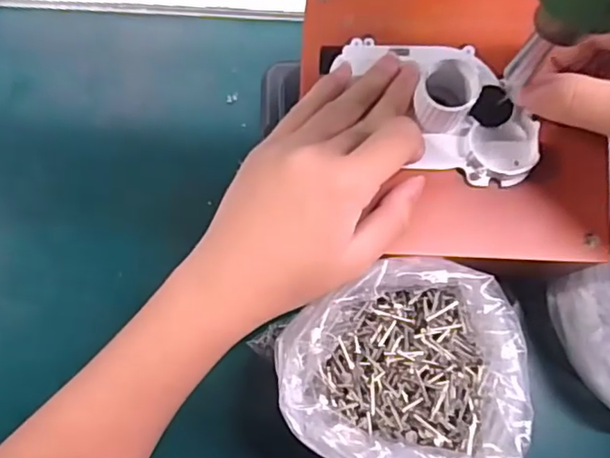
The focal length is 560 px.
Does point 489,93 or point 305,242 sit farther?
point 489,93

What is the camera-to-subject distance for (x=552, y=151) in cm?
29.4

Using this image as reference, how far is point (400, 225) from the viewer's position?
266 mm

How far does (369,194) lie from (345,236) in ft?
0.069

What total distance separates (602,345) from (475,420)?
0.306ft

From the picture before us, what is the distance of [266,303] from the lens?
25.4cm

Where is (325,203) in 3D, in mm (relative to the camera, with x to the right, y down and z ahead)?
(7, -9, 242)

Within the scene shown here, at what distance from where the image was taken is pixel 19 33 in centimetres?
37.8

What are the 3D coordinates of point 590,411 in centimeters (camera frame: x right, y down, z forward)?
(16.2, 10.7, 33.5)

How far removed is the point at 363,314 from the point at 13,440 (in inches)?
7.47

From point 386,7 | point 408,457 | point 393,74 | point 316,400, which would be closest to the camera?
point 408,457

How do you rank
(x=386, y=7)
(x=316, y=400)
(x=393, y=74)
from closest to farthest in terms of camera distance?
(x=316, y=400)
(x=393, y=74)
(x=386, y=7)

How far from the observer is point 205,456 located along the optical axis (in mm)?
322

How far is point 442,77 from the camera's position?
0.932 ft

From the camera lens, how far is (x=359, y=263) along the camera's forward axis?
25.9 centimetres

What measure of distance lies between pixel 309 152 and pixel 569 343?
7.17 inches

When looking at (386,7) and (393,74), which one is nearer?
(393,74)

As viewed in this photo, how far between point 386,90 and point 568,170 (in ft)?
0.316

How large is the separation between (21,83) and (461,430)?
0.346 metres

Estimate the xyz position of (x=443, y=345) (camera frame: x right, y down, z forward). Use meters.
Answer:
(0.066, 0.058, 0.278)

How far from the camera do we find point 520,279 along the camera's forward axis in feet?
1.156

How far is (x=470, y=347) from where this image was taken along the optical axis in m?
0.277

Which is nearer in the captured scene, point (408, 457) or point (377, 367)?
point (408, 457)
